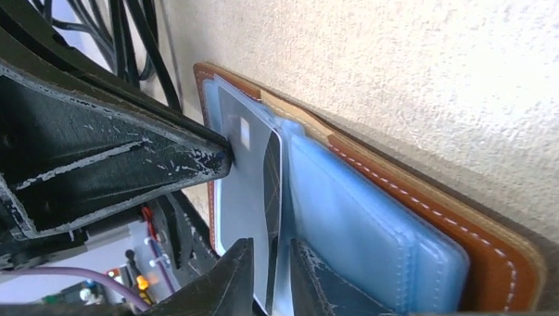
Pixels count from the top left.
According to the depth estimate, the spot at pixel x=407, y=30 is 8.3 centimeters from the camera.
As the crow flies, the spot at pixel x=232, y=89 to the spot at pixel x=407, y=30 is 8.4 centimeters.
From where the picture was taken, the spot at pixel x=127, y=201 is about 16.0 centimeters away.
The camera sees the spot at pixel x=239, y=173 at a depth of 16.7 centimeters.
